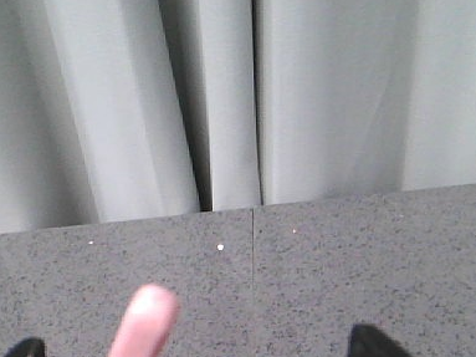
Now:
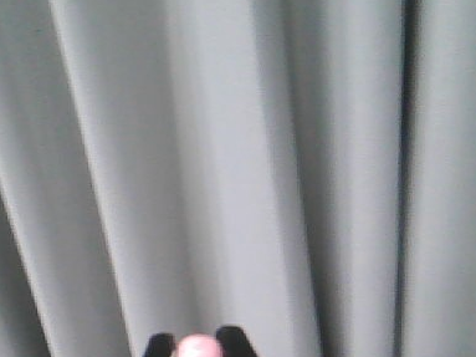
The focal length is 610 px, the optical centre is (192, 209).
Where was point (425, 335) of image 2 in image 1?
[279, 13]
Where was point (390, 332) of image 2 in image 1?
[239, 20]
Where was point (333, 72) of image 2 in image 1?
out of view
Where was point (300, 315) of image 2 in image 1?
[127, 8]
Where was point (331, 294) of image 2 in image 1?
out of view
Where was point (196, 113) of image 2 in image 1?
out of view
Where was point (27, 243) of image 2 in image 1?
out of view
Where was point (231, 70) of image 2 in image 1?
out of view
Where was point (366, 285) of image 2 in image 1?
out of view
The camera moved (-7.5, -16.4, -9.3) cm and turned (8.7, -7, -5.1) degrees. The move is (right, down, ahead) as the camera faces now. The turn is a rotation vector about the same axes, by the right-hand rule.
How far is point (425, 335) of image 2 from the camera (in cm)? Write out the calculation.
Same point in image 1: (279, 13)
Lens distortion: small
Without the rotation = (279, 13) rotated by (-8.7, 7, 5.1) degrees = (365, 119)
Parallax in y = 119 - 335 = -216 px
Pixels from centre = 119 - 209 = -90 px
Depth = (focal length × move down - pixels from centre × move ahead) / parallax = (610 × (-16.4) - (-90) × (-9.3)) / (-216) = (-10004 - 837) / (-216) = -10841 / (-216) = 50.2 cm
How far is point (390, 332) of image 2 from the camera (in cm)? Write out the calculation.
Same point in image 1: (239, 20)
Lens distortion: small
Without the rotation = (239, 20) rotated by (-8.7, 7, 5.1) degrees = (325, 123)
Parallax in y = 123 - 332 = -209 px
Pixels from centre = 123 - 209 = -86 px
Depth = (focal length × move down - pixels from centre × move ahead) / parallax = (610 × (-16.4) - (-86) × (-9.3)) / (-209) = (-10004 - 799.8) / (-209) = -10803.8 / (-209) = 51.7 cm
